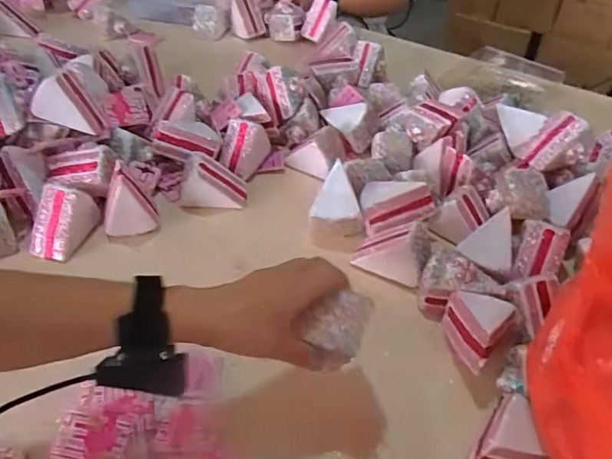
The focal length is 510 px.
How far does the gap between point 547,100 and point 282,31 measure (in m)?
0.59

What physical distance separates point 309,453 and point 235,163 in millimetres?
450

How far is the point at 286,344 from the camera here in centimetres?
42.9

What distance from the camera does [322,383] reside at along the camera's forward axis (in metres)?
0.53

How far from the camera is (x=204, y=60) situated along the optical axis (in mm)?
1243

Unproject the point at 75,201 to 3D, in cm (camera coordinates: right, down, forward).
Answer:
(-30.4, -3.7, 67.6)

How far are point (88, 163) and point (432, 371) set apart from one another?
0.51m

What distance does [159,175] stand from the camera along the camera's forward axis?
2.556 feet

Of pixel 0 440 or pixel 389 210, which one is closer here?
pixel 0 440

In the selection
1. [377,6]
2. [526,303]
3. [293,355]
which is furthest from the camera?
[377,6]

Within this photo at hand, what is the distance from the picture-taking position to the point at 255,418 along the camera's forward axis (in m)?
0.51

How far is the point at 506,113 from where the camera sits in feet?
2.59

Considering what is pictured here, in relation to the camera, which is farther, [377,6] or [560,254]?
[377,6]

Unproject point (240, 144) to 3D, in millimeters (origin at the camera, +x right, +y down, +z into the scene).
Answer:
(-100, -130, 783)

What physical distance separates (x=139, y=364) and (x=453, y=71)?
0.93m

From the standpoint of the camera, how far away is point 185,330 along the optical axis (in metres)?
0.42

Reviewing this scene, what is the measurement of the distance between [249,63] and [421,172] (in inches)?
16.83

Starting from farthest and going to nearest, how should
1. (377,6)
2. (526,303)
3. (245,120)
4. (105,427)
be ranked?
(377,6)
(245,120)
(526,303)
(105,427)

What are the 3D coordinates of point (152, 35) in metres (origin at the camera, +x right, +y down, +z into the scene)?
(-0.373, -0.469, 1.243)

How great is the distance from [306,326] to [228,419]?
0.15 metres

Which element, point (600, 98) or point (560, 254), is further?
point (600, 98)

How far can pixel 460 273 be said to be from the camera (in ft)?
1.90

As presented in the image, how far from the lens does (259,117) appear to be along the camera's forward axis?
0.82 meters
